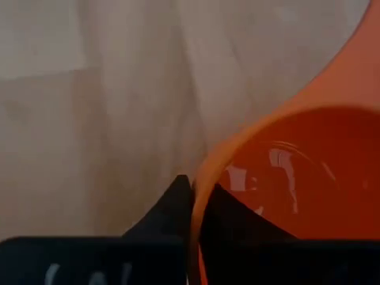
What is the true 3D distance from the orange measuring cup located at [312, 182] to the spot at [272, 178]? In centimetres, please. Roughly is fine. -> 2 cm
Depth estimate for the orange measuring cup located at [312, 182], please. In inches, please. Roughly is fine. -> 5 in
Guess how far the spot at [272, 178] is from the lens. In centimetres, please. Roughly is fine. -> 13 cm
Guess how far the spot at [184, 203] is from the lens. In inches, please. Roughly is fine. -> 3 in
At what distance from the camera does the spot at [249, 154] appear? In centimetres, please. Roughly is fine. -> 13 cm
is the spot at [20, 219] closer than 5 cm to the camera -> no
